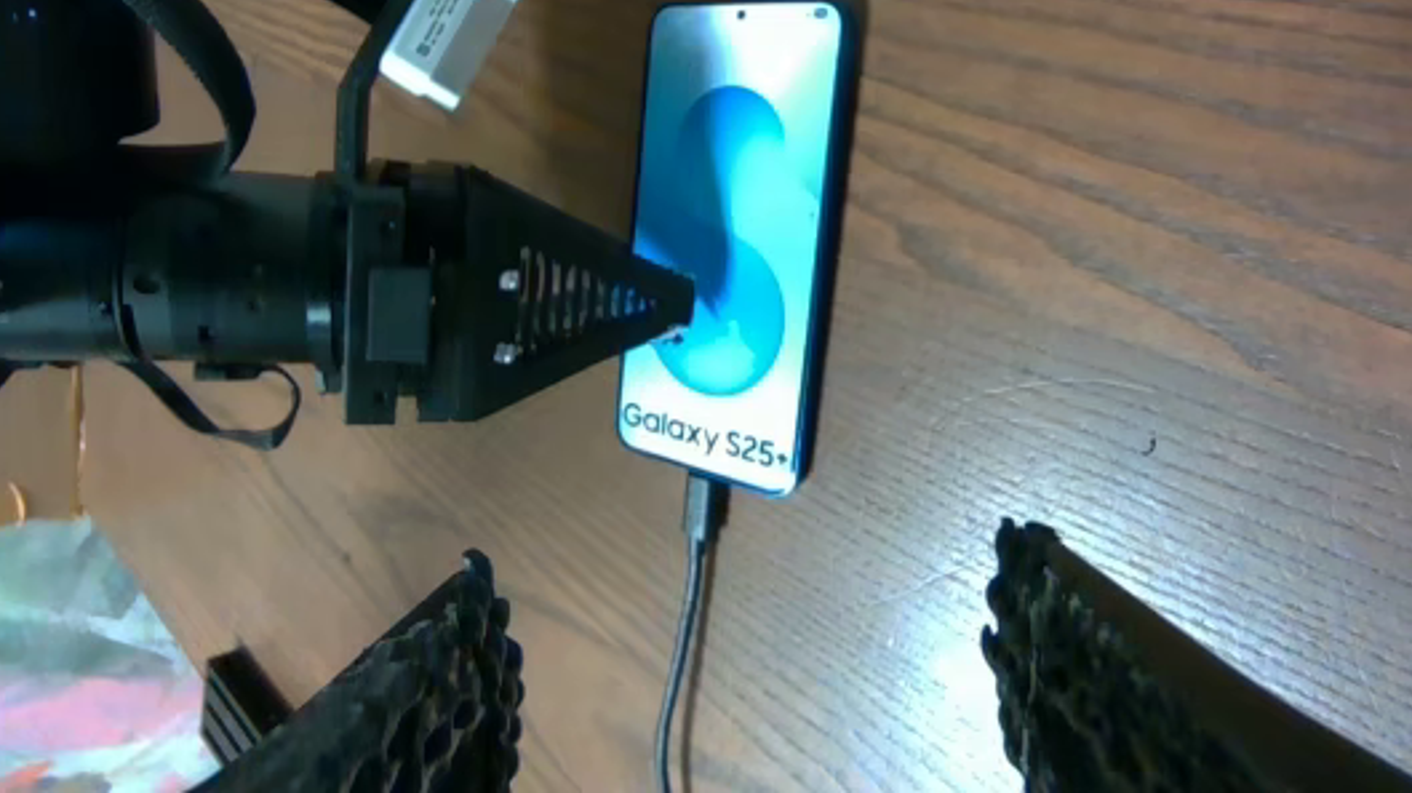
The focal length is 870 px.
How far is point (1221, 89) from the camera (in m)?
0.204
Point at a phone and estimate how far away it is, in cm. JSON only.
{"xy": [751, 60], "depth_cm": 27.8}
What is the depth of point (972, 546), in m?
0.247
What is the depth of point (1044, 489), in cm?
23.4
